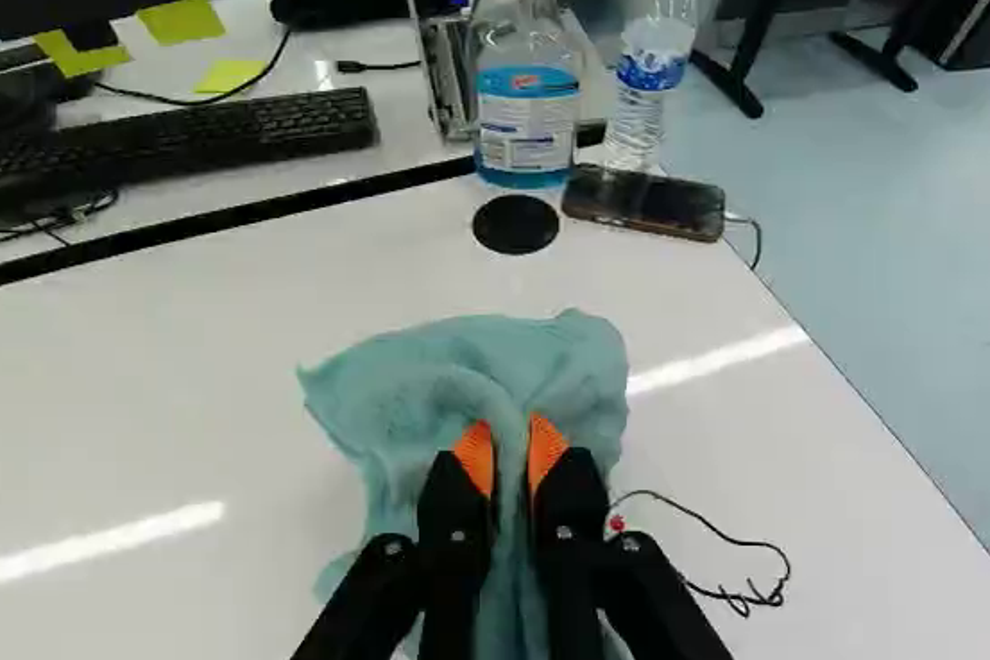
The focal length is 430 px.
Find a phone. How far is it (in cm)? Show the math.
Location: (647, 206)
Endpoints: (567, 188), (723, 216)
Span in the image = √((723 - 567)² + (216 - 188)²) = 158 px
Real span ≈ 16.2 cm
Distance = focal length · real span / span in the image = 430 · 16.2 / 158 = 44.1 cm
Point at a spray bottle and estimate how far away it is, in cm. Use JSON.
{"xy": [527, 118], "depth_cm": 40.6}
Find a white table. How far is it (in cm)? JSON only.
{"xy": [117, 390], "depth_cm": 34.2}
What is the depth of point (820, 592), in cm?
26.9
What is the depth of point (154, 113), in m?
0.51
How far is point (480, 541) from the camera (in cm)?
12.2
